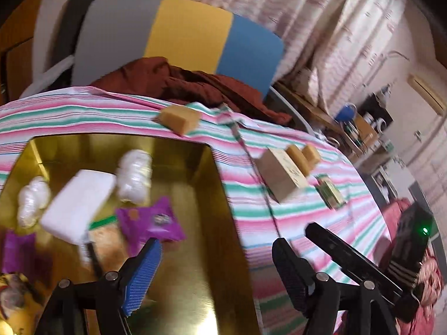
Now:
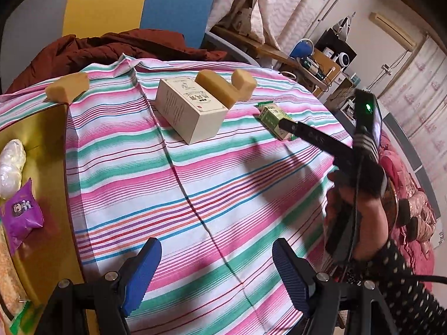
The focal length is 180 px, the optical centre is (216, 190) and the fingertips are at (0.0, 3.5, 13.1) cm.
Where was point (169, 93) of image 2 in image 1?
[274, 162]
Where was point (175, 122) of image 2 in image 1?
[272, 184]
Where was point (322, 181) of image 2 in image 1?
[354, 243]
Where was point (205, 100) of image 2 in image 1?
[297, 175]
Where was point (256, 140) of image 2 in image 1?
[316, 207]
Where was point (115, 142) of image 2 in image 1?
[235, 188]
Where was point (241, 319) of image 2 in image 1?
[297, 329]
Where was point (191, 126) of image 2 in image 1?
[286, 191]
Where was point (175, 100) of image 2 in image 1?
[279, 170]
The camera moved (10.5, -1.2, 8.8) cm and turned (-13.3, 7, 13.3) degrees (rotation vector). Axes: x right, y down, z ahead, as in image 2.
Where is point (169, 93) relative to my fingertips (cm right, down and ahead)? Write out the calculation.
In image 1: (274, 162)
Lens distortion: too large to triangulate
Estimated depth ≈ 20.5 cm
Right of the camera ≈ -6.1 cm
Down from the camera ≈ -12.7 cm
Offset = (right, down, depth) - fingertips = (-6.1, -12.7, 20.5) - (0.0, 3.5, 13.1) = (-6.1, -16.2, 7.4) cm
Between the fingers? no
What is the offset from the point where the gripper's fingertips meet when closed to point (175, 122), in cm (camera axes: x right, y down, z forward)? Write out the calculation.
In image 1: (272, 184)
Lens distortion: too large to triangulate
Estimated depth ≈ 21.9 cm
Right of the camera ≈ -5.4 cm
Down from the camera ≈ -8.9 cm
Offset = (right, down, depth) - fingertips = (-5.4, -8.9, 21.9) - (0.0, 3.5, 13.1) = (-5.4, -12.4, 8.8) cm
Between the fingers? no
